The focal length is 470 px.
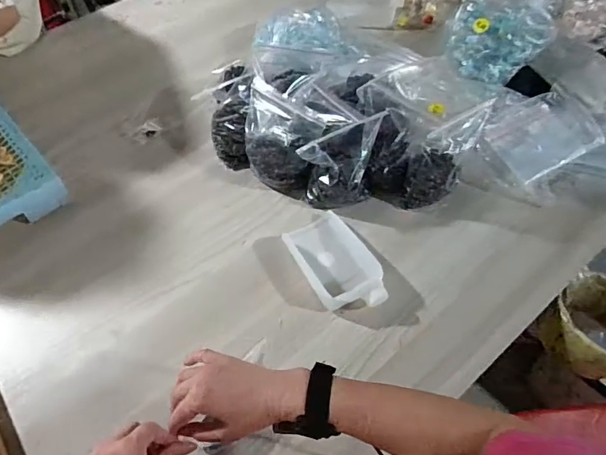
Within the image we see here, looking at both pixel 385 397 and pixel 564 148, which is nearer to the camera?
pixel 385 397

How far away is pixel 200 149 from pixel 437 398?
68.7 cm

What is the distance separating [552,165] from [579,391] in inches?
28.49

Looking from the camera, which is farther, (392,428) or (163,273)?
(163,273)

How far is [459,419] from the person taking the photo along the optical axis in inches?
14.98

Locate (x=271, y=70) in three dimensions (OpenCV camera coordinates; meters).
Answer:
(-0.065, -0.316, 0.986)

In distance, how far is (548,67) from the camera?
1.083m

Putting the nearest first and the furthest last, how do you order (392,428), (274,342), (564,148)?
(392,428) → (274,342) → (564,148)

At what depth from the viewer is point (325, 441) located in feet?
2.078

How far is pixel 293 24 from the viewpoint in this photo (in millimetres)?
1030

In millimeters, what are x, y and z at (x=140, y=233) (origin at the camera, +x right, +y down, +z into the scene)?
(-286, 12, 826)

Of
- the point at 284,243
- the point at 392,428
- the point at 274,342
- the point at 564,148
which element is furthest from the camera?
the point at 564,148

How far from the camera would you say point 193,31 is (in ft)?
3.845

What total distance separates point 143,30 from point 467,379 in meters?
1.044

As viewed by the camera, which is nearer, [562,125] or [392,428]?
[392,428]

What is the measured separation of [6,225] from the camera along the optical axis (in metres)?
0.821

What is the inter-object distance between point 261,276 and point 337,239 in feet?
0.474

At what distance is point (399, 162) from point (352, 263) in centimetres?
20.1

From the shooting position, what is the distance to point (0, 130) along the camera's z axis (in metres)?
0.882

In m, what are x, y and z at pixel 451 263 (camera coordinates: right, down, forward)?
(0.250, 0.062, 0.800)

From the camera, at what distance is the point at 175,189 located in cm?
88.2

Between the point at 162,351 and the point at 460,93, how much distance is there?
2.334ft

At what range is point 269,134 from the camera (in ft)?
2.748
